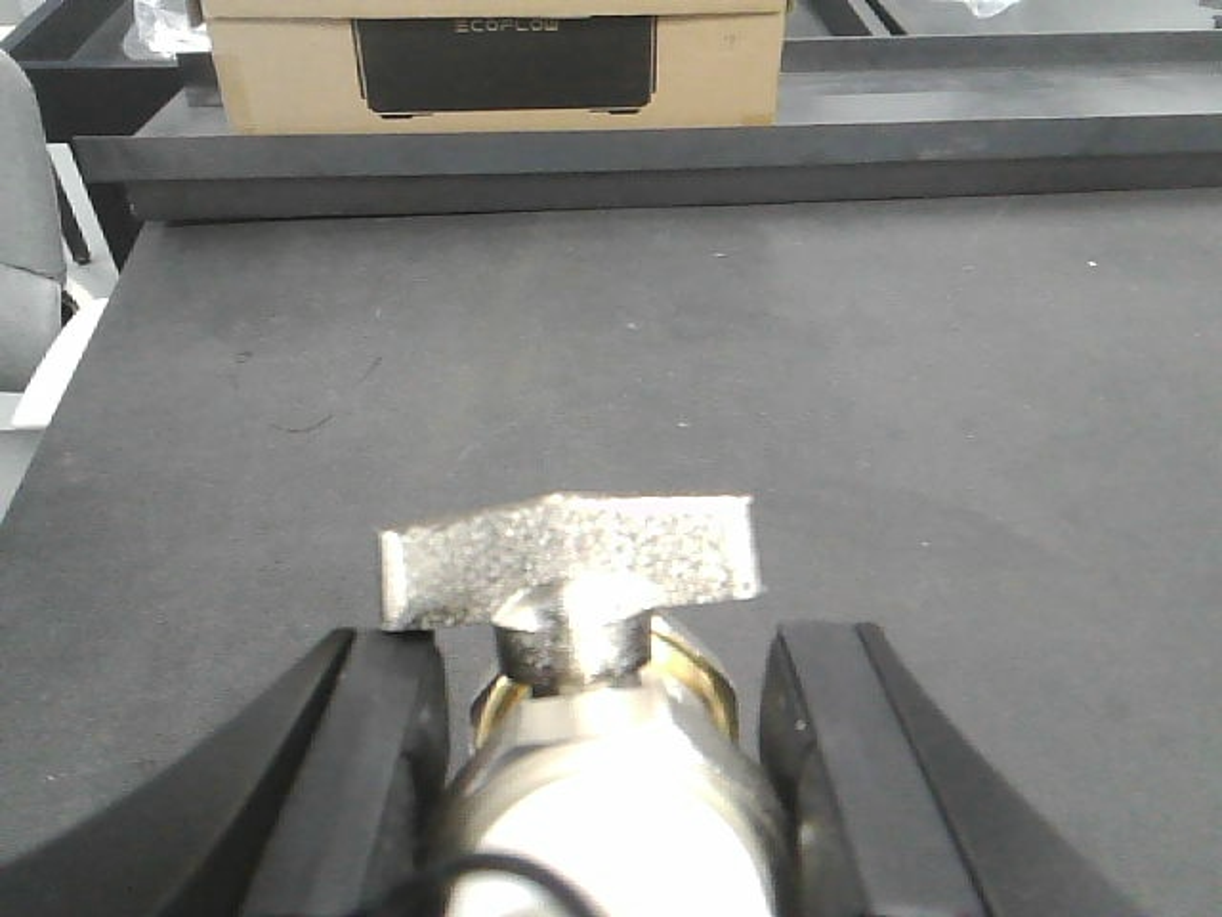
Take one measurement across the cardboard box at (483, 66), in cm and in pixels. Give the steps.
Real size ≈ 46.3 cm
Opposite edges: (216, 66), (778, 66)
Apparent size = 778 − 216 = 562 px
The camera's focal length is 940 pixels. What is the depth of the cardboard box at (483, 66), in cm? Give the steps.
Distance from the camera = focal length × real size / apparent size = 940 × 46.3 / 562 = 77.4 cm
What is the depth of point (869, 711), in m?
0.092
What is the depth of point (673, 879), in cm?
8.2
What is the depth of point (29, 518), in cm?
57.9
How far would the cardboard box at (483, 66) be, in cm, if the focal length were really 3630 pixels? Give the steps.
Distance from the camera = focal length × real size / apparent size = 3630 × 46.3 / 562 = 299.1 cm
